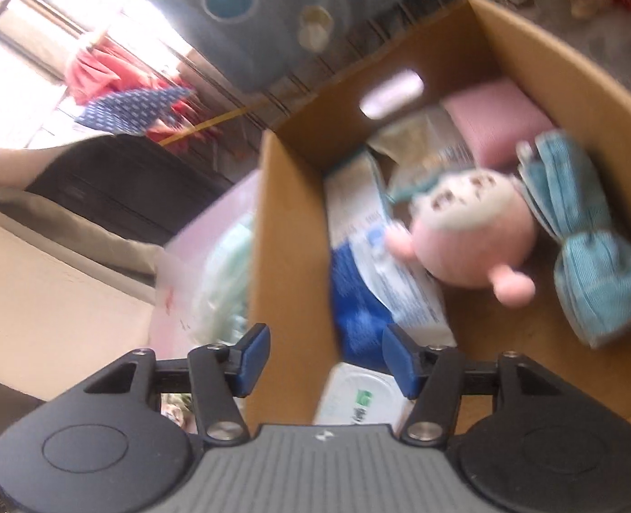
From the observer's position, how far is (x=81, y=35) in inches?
47.24

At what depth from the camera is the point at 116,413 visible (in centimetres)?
5.4

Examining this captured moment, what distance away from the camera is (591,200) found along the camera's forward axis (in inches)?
6.77

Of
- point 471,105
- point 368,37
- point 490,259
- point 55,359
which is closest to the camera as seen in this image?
point 490,259

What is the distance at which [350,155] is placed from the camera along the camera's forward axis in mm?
409

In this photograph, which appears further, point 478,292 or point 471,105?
point 471,105

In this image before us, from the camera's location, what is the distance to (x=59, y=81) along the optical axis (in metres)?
1.284

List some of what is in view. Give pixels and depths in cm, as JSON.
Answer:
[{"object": "pink plush doll", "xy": [470, 242], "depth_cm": 21.1}, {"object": "cardboard box", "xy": [292, 210], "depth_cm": 33.4}]

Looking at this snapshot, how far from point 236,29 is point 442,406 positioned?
4.749 feet

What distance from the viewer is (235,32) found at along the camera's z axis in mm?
1124

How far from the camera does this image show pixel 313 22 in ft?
3.614

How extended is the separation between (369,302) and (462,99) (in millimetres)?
228

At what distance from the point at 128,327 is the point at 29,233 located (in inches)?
12.24

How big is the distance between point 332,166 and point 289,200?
112mm

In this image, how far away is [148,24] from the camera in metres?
1.104

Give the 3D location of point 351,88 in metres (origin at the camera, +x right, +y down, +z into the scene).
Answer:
(0.039, -0.184, 0.341)

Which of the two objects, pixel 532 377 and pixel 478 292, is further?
pixel 478 292

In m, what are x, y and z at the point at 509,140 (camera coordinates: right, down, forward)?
(0.165, -0.099, 0.244)
